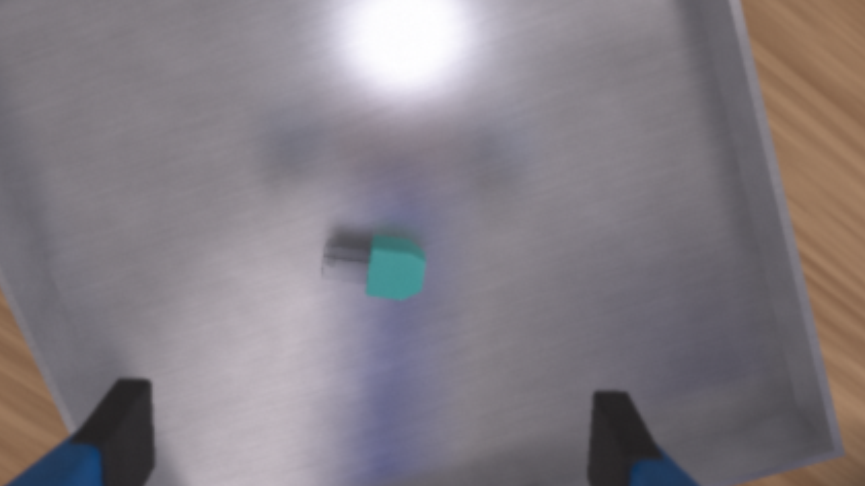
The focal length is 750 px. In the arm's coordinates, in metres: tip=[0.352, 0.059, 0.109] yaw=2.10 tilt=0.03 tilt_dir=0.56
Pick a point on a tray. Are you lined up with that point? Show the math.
Tray: pixel (427, 99)
Where the gripper would land: (384, 273)
Error right in the image ≈ 0.012 m
Error up in the image ≈ 0.054 m
Image right, in the arm's axes = (cos(yaw), sin(yaw)) = (cos(2.10), sin(2.10)) = (-0.505, 0.863)
Image up, in the arm's axes = (-sin(yaw), cos(yaw)) = (-0.863, -0.505)
Move = error right * image right + error up * image up = 0.012 * (-0.505, 0.863) + 0.054 * (-0.863, -0.505) = (-0.053, -0.017) m
Goal = tip + move = (0.352, 0.059) + (-0.053, -0.017) = (0.299, 0.042) m
Distance to move = sqrt((-0.053)^2 + (-0.017)^2) = 0.056 m
Lined up (within 0.02 m)? 0.056 >= 0.02, so no
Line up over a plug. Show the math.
Plug: pixel (377, 266)
Where the gripper would land: (384, 273)
Error right in the image ≈ -0.002 m
Error up in the image ≈ 0.002 m
Image right, in the arm's axes = (cos(yaw), sin(yaw)) = (cos(2.10), sin(2.10)) = (-0.505, 0.863)
Image up, in the arm's axes = (-sin(yaw), cos(yaw)) = (-0.863, -0.505)
Move = error right * image right + error up * image up = -0.002 * (-0.505, 0.863) + 0.002 * (-0.863, -0.505) = (-0.001, -0.003) m
Goal = tip + move = (0.352, 0.059) + (-0.001, -0.003) = (0.351, 0.056) m
Distance to move = sqrt((-0.001)^2 + (-0.003)^2) = 0.003 m
Lined up already (within 0.02 m)? 0.003 < 0.02, so yes
